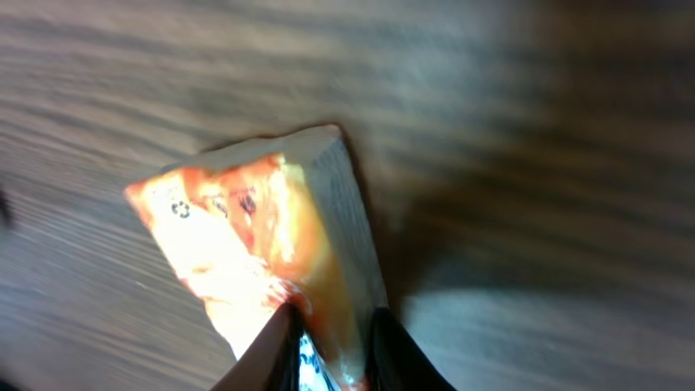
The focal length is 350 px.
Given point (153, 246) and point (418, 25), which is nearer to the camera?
point (418, 25)

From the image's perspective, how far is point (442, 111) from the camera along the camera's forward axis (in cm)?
7.3

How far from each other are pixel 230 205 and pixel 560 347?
3.50 inches

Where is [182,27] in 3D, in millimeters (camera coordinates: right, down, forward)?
(-41, -42, 88)

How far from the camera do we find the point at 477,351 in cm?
10.0

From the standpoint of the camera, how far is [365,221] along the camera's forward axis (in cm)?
9.2

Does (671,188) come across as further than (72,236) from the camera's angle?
No

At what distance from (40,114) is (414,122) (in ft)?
0.451

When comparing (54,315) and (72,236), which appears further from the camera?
(54,315)

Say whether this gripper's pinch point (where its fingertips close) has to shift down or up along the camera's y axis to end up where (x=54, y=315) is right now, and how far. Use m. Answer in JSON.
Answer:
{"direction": "down", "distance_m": 0.042}

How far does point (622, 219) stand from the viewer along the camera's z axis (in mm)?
70

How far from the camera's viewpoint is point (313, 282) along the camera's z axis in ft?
0.251

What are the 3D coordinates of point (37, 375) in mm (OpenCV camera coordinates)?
(-268, 158, 305)

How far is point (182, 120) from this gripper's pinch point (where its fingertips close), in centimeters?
7.4

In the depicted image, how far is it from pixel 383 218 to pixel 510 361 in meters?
0.054

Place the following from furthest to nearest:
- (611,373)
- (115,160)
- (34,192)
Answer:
(34,192) → (115,160) → (611,373)

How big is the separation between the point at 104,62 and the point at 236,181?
6.6 cm

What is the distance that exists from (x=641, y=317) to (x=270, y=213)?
8.5 centimetres

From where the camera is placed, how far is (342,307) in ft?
0.259

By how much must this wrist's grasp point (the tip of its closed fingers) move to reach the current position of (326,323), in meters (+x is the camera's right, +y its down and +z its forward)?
(-0.004, -0.006, -0.016)

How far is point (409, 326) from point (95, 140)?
0.405 feet

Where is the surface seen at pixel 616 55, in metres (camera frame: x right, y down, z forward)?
(0.046, -0.023, 0.058)

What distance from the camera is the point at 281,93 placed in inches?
3.38

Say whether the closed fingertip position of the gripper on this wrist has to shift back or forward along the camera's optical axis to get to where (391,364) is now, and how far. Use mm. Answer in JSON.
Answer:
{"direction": "back", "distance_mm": 31}

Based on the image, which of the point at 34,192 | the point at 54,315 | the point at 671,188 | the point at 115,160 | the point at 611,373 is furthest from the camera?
the point at 54,315

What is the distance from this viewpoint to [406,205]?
0.285 ft

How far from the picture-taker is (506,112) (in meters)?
0.069
